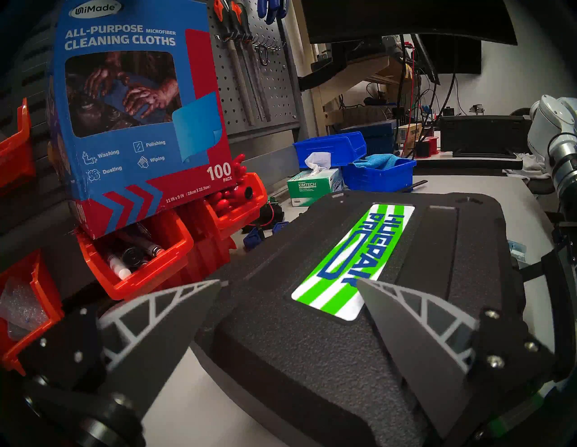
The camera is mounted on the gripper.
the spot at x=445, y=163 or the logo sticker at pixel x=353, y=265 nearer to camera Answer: logo sticker at pixel x=353, y=265
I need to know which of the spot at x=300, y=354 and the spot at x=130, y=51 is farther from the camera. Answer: spot at x=130, y=51
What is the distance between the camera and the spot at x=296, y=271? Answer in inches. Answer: 6.0
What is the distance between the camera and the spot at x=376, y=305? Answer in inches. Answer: 3.7
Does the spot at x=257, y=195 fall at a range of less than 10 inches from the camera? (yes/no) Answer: No.
